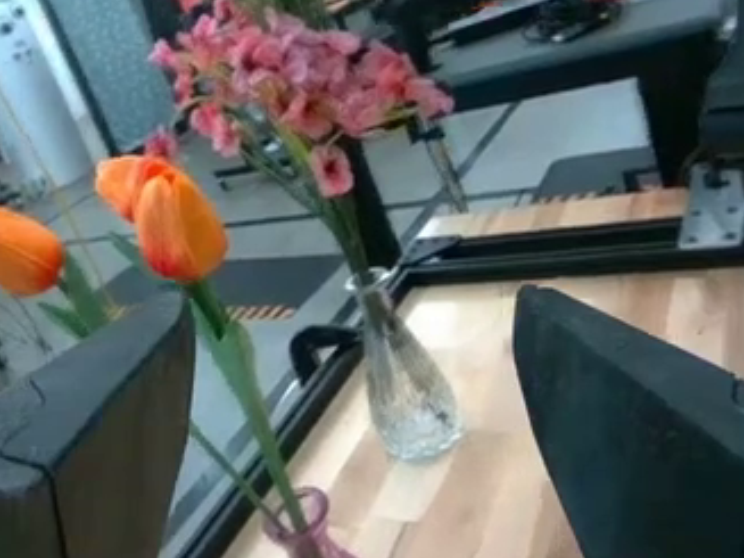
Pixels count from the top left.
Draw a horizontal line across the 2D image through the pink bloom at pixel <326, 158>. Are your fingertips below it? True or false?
true

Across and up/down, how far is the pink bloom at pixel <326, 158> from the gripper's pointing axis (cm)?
0.9 cm to the right; 7.7 cm down

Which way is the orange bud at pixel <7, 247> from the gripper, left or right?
left

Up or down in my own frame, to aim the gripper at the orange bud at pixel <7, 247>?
down

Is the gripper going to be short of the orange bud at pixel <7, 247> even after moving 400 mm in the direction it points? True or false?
false

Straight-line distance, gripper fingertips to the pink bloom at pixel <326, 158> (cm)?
32.6 cm

